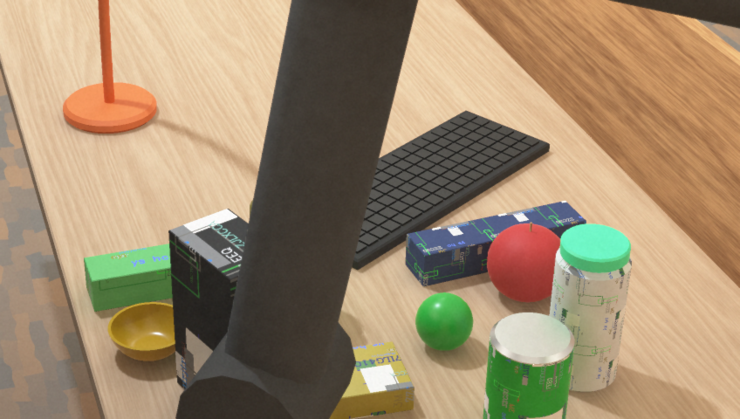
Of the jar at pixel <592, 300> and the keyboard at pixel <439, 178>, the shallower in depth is the jar.
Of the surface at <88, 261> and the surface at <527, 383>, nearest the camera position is the surface at <527, 383>.
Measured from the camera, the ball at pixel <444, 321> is 138cm away.
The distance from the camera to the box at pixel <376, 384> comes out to 132cm.
